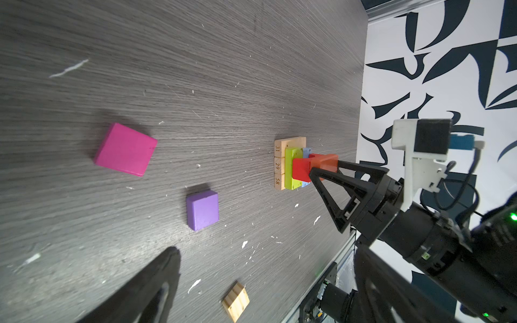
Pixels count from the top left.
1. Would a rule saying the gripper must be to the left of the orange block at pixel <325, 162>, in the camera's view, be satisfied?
yes
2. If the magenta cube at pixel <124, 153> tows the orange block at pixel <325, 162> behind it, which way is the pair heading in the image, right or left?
left
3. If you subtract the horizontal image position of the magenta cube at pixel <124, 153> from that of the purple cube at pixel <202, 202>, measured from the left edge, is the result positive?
yes
